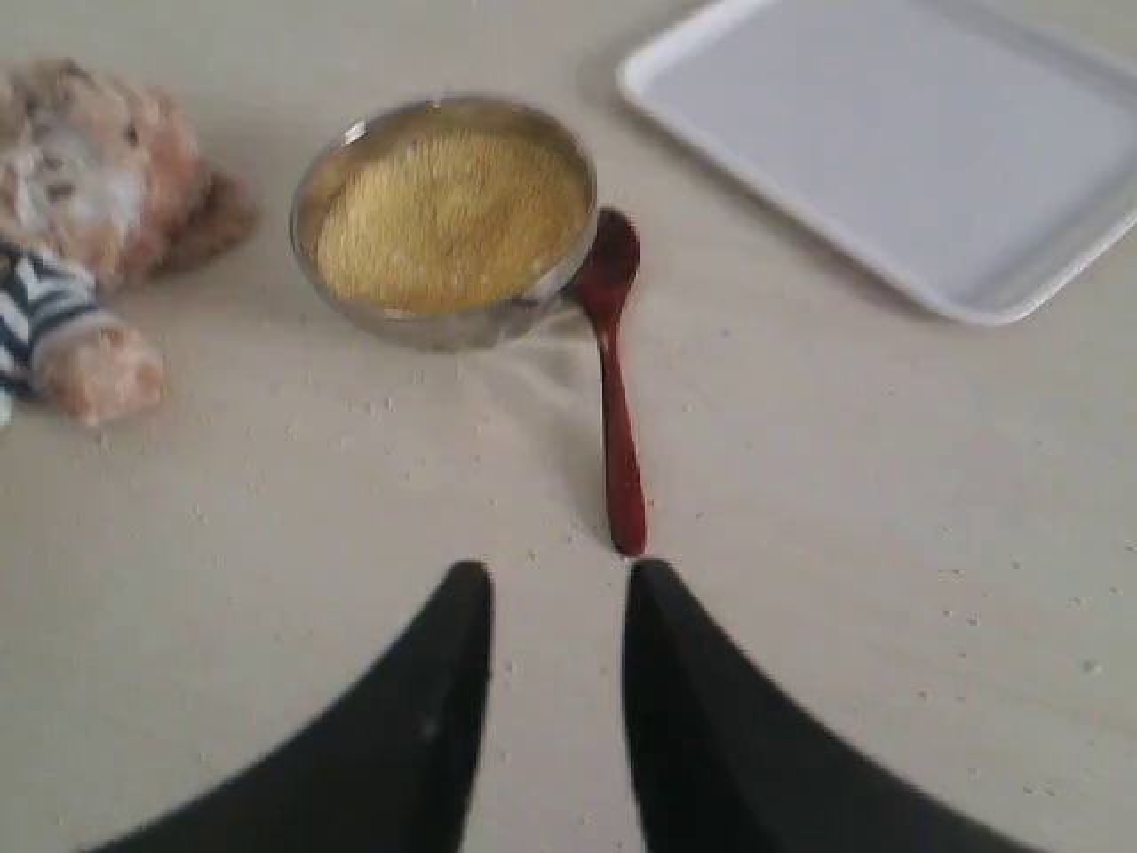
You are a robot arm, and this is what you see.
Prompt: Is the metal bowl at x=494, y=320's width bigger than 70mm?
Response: Yes.

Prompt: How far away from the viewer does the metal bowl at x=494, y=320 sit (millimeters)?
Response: 371mm.

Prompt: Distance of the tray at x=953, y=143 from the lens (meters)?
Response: 0.452m.

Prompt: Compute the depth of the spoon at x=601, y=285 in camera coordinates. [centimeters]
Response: 41.3cm.

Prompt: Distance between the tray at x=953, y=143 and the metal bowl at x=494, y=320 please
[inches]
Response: 10.3in.

